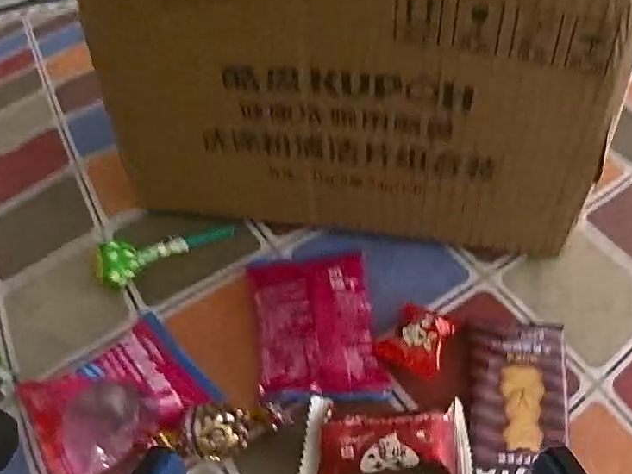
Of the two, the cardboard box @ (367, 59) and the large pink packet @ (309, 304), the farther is the large pink packet.
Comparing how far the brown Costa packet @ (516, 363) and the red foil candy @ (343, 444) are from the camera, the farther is the brown Costa packet.
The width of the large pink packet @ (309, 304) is 0.047 m.
